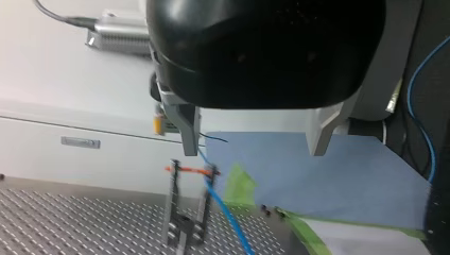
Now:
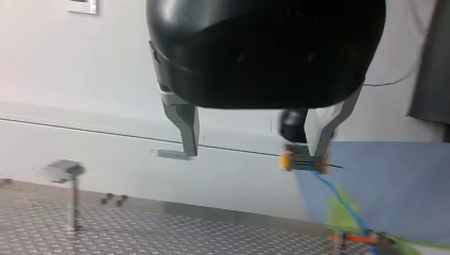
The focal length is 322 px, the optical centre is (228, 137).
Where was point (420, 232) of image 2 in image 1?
[314, 209]
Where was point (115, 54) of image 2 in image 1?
[16, 32]
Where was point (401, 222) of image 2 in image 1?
[298, 201]
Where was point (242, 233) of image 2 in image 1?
[131, 208]
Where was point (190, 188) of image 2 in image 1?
[97, 178]
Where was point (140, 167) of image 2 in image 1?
[39, 155]
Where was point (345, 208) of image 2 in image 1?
[243, 186]
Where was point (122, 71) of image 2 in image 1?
[24, 51]
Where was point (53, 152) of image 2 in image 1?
out of view
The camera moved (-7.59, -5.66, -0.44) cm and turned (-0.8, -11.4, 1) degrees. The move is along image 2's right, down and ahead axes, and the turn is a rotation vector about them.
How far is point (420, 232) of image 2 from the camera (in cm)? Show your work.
Match in image 1: (314, 209)
Lens distortion: small
With the camera's turn undone = (314, 209) rotated by (0.8, 11.4, -1) degrees = (388, 208)
Parallax in x = 388 − 420 = -32 px
Pixels from centre = 388 − 228 = 160 px
Depth = (focal length × move right − pixels from centre × move ahead) / parallax = (322 × (-7.59) − 160 × (-0.44)) / (-32) = (-2443.98 − (-70.4)) / (-32) = -2373.58 / (-32) = 74.2 cm
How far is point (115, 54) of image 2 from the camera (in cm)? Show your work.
Match in image 1: (16, 32)
Lens distortion: small
With the camera's turn undone = (16, 32) rotated by (0.8, 11.4, -1) degrees = (96, 41)
Parallax in x = 96 − 115 = -19 px
Pixels from centre = 96 − 228 = -132 px
Depth = (focal length × move right − pixels from centre × move ahead) / parallax = (322 × (-7.59) − (-132) × (-0.44)) / (-19) = (-2443.98 − 58.08) / (-19) = -2502.06 / (-19) = 131.7 cm
